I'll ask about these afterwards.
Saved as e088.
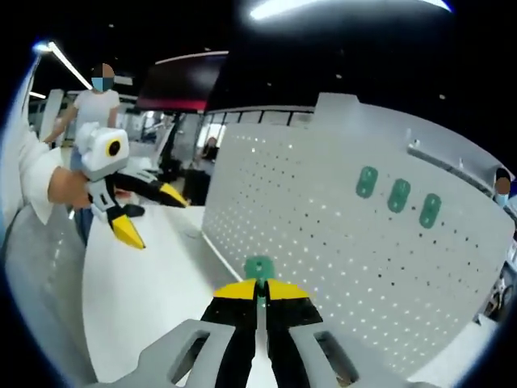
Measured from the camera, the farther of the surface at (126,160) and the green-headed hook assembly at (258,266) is the surface at (126,160).
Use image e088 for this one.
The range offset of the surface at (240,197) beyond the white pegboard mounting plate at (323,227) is 15.3 centimetres.
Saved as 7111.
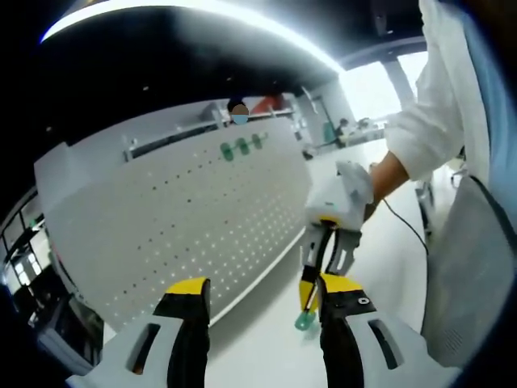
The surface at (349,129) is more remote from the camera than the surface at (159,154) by 309.8 centimetres.
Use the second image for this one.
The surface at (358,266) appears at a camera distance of 30.8 centimetres.
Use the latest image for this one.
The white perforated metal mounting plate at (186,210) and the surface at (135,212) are 9.9 centimetres apart.
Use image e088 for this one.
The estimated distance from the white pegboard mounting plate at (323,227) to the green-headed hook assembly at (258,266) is 15.6 centimetres.
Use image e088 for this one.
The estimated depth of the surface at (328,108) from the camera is 249.6 centimetres.
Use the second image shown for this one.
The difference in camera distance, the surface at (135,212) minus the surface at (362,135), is -278.1 centimetres.
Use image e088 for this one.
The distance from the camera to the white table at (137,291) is 24.1 centimetres.
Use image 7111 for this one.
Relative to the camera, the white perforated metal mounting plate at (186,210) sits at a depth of 30.2 centimetres.
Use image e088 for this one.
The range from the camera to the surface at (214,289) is 34.0 centimetres.
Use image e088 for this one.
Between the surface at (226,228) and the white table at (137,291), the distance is 27.9 centimetres.
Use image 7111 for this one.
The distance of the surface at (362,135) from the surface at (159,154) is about 380.5 centimetres.
